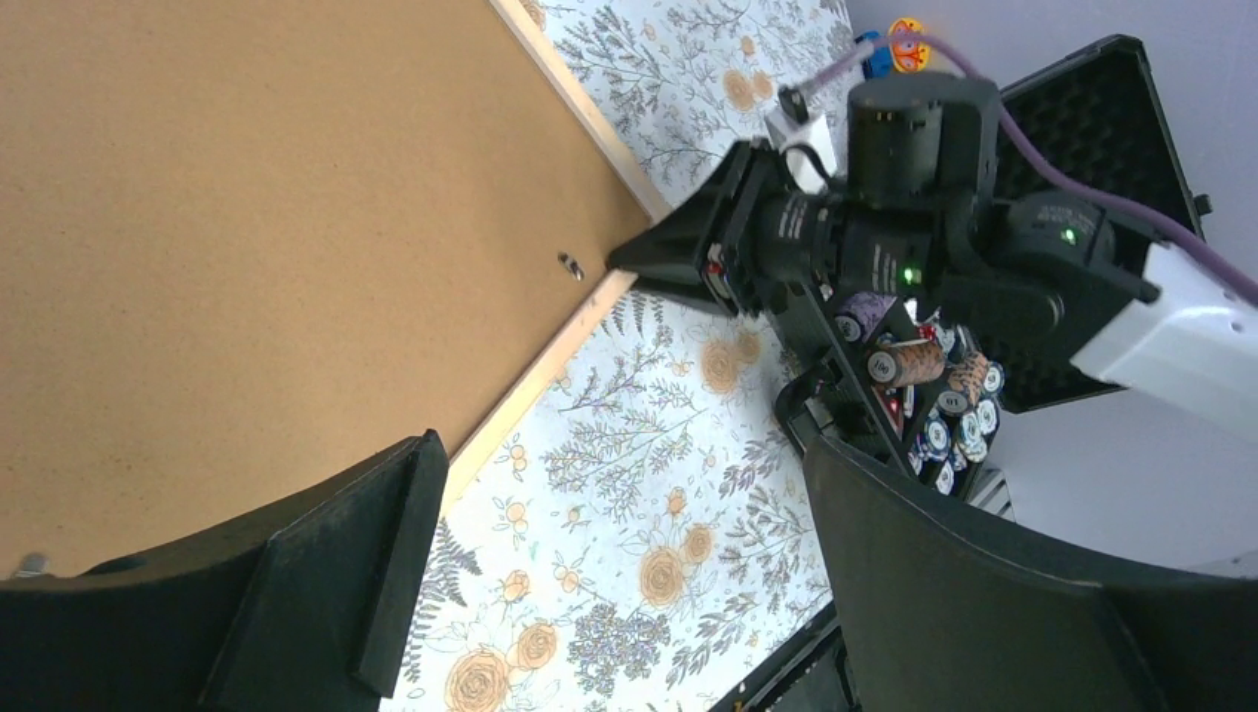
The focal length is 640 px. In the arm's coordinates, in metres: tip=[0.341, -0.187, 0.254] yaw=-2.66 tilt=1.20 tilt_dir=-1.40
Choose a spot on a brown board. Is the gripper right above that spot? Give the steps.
Brown board: at (307, 177)
Spot straight below the gripper: (343, 474)
Gap right in the picture: about -0.035 m
Gap up in the picture: about 0.158 m
Picture right, in the arm's axes = (cos(yaw), sin(yaw)) = (cos(-2.66), sin(-2.66)) = (-0.886, -0.463)
Picture up, in the arm's axes = (-sin(yaw), cos(yaw)) = (0.463, -0.886)
Move = gap right * picture right + gap up * picture up = -0.035 * (-0.886, -0.463) + 0.158 * (0.463, -0.886) = (0.104, -0.124) m
New position = tip + move = (0.341, -0.187) + (0.104, -0.124) = (0.445, -0.311) m
Distance to move = sqrt(0.104^2 + (-0.124)^2) = 0.162 m
Lined up (within 0.02 m)? 0.162 >= 0.02, so no
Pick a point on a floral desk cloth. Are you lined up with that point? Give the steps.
Floral desk cloth: at (626, 574)
Spot straight below the gripper: (343, 474)
Gap right in the picture: about 0.191 m
Gap up in the picture: about -0.062 m
Picture right, in the arm's axes = (cos(yaw), sin(yaw)) = (cos(-2.66), sin(-2.66)) = (-0.886, -0.463)
Picture up, in the arm's axes = (-sin(yaw), cos(yaw)) = (0.463, -0.886)
Move = gap right * picture right + gap up * picture up = 0.191 * (-0.886, -0.463) + (-0.062) * (0.463, -0.886) = (-0.198, -0.034) m
New position = tip + move = (0.341, -0.187) + (-0.198, -0.034) = (0.143, -0.221) m
Distance to move = sqrt((-0.198)^2 + (-0.034)^2) = 0.201 m
Lined up (within 0.02 m)? 0.201 >= 0.02, so no
